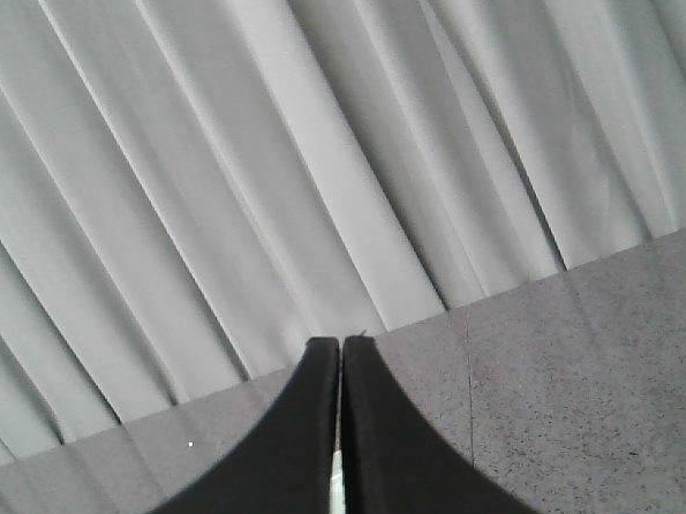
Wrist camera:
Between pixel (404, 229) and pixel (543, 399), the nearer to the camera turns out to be pixel (543, 399).
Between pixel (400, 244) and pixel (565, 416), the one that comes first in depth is pixel (565, 416).
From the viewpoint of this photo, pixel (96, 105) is 786 millimeters away.
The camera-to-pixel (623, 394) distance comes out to 491 millimeters.
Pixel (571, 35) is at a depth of 684 millimeters.
